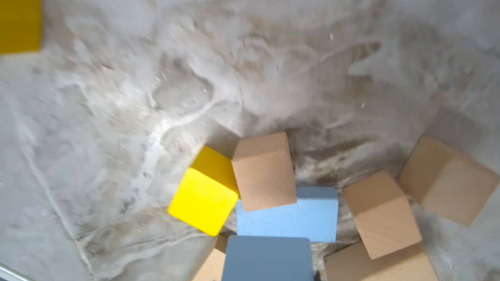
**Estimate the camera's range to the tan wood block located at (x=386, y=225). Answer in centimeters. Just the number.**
15.0

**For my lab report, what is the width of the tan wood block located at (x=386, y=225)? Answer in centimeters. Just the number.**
2.9

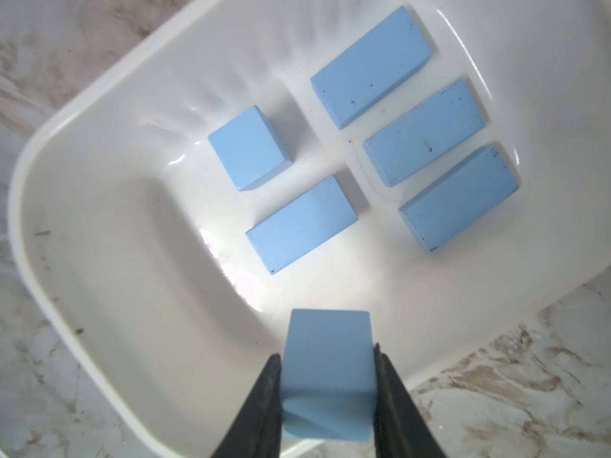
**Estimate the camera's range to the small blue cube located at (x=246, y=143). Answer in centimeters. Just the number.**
13.9

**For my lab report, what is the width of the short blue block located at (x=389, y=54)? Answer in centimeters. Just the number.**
3.0

